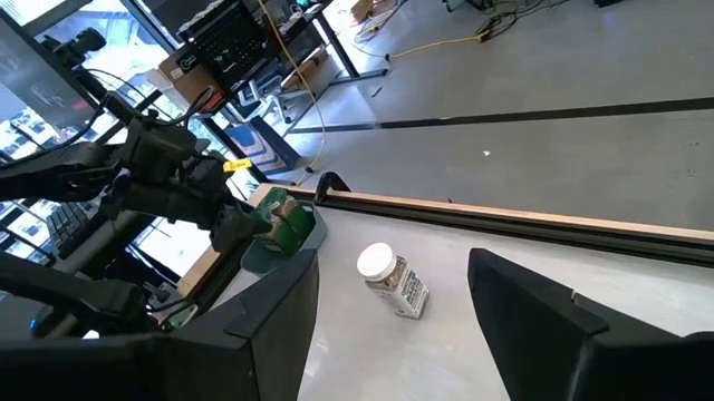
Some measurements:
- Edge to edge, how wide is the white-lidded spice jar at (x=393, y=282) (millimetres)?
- Approx. 48 millimetres.
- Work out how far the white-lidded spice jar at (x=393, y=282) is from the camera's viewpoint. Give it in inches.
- Approx. 16.0 inches.
